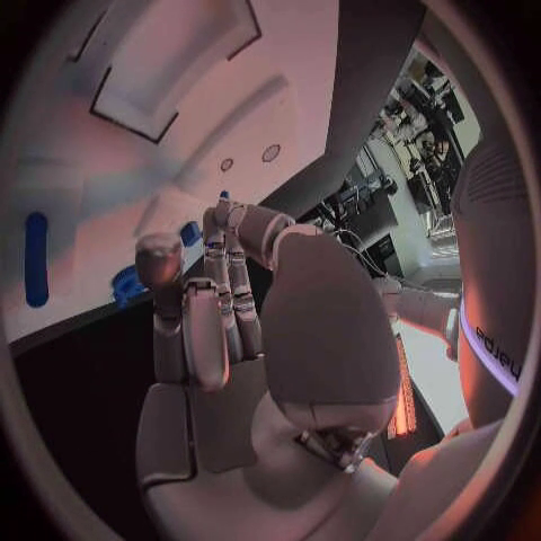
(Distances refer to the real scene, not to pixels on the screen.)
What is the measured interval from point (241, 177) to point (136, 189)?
10.5 centimetres

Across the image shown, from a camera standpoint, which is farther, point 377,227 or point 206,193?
point 377,227

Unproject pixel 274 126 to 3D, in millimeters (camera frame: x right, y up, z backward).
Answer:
(7, 102, -112)

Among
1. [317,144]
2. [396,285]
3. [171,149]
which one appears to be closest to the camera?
[171,149]

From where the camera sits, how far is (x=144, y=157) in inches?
2.74

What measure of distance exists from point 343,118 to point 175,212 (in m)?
0.23

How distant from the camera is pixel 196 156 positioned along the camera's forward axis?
0.319 ft

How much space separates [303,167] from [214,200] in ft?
0.51

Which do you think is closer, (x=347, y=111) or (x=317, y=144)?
(x=347, y=111)

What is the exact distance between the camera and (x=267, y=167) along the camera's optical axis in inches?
6.47

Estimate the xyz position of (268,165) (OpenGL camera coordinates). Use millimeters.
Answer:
(3, 97, -161)

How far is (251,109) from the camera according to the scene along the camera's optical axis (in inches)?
3.38

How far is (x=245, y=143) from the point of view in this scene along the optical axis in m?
0.11

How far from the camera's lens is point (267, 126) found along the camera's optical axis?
4.26 inches

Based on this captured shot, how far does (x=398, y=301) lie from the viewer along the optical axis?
34.8 cm

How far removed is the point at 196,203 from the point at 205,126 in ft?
0.25

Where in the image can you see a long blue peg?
(36, 258)

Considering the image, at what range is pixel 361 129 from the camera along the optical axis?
0.20 metres
